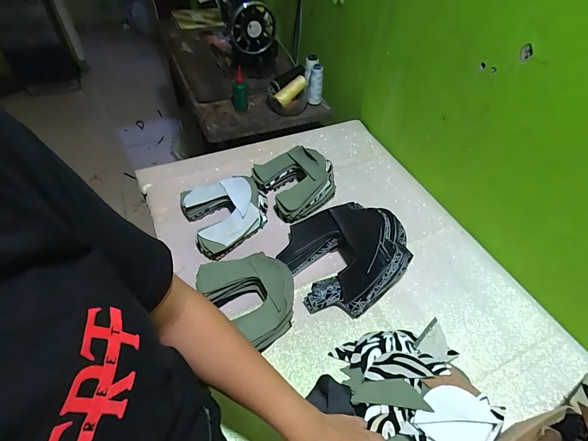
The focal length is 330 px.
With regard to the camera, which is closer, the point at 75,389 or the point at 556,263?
the point at 75,389

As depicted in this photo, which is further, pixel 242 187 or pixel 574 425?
pixel 242 187

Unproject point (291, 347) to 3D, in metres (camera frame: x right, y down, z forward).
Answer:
(-0.004, 0.205, 0.540)

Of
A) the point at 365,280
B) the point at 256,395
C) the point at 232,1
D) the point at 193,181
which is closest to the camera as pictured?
the point at 256,395

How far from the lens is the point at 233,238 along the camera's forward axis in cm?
63.1

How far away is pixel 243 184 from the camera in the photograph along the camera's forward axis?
669 mm

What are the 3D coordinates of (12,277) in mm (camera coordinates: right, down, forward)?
(-130, 27, 154)

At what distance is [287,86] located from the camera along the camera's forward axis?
93.3 centimetres

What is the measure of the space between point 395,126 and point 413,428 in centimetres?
71.0

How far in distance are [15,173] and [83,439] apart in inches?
5.31

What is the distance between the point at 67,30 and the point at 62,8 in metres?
0.114

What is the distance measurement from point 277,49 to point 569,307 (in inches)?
40.01

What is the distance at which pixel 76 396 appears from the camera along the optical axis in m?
0.155

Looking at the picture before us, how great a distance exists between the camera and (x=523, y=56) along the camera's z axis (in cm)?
50.7

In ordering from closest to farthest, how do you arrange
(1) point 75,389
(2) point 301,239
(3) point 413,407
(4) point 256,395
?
(1) point 75,389
(4) point 256,395
(3) point 413,407
(2) point 301,239

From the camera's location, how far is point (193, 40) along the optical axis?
46.76 inches

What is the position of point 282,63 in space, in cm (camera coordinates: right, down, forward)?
(-4.0, -53.3, 113.4)

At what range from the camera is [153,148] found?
6.500ft

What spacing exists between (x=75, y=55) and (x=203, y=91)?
5.574 ft

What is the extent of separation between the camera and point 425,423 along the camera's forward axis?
452 mm

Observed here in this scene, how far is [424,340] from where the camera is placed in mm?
544

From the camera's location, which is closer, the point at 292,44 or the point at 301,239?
the point at 301,239

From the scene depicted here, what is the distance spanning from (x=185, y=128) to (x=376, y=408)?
1.889 m
